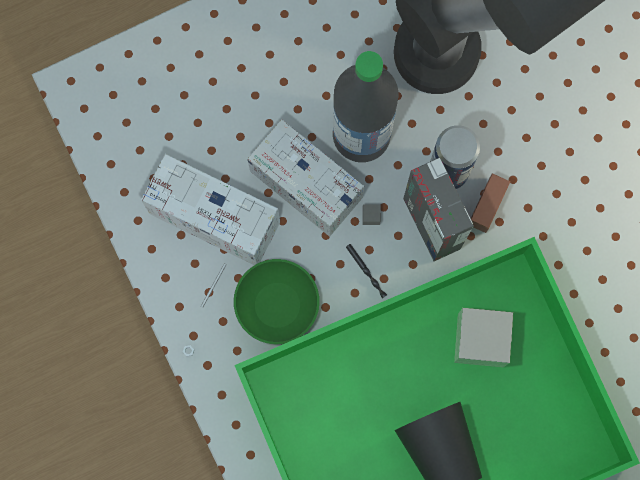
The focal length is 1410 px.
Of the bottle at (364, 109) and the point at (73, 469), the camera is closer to the bottle at (364, 109).
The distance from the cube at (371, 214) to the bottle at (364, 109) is 21 cm.
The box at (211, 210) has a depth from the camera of 172 cm.
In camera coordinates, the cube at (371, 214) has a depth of 179 cm.
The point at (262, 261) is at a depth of 176 cm.
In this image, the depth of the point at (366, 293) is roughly 179 cm.
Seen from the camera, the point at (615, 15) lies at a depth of 186 cm.
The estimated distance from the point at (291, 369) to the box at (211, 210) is 23 cm.
